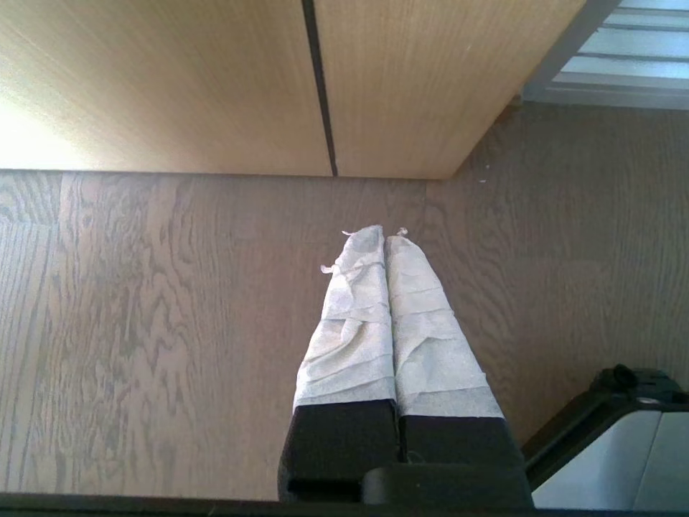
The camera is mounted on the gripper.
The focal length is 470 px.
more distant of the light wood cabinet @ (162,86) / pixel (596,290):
pixel (596,290)
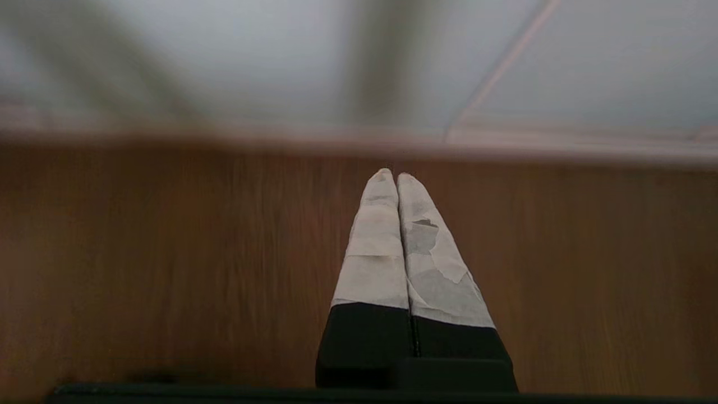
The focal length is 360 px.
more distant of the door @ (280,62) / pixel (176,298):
pixel (176,298)
